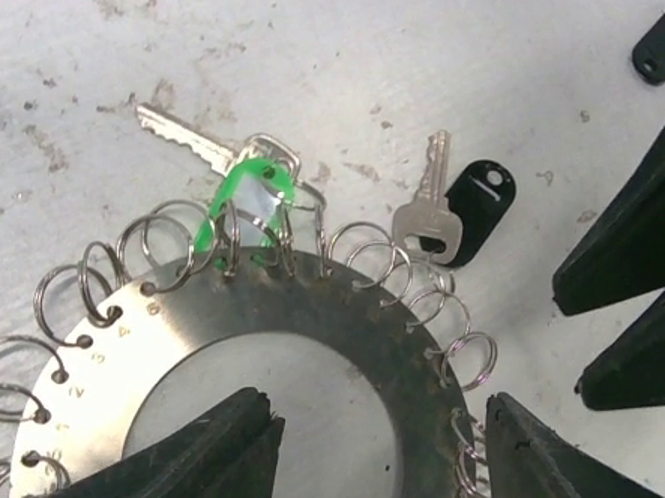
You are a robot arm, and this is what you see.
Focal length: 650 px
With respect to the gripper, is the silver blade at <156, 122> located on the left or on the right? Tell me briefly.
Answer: Left, that's it.
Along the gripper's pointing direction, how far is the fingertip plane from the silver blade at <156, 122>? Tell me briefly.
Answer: The silver blade at <156, 122> is 9.5 centimetres ahead.
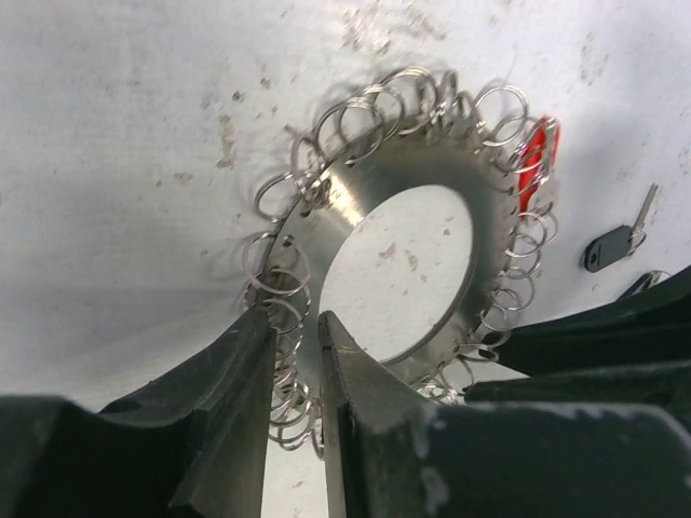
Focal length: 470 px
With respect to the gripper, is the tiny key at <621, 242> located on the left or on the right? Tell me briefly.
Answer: Right, that's it.
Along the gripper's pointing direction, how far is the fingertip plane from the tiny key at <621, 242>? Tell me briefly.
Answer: The tiny key at <621, 242> is 12.0 centimetres ahead.
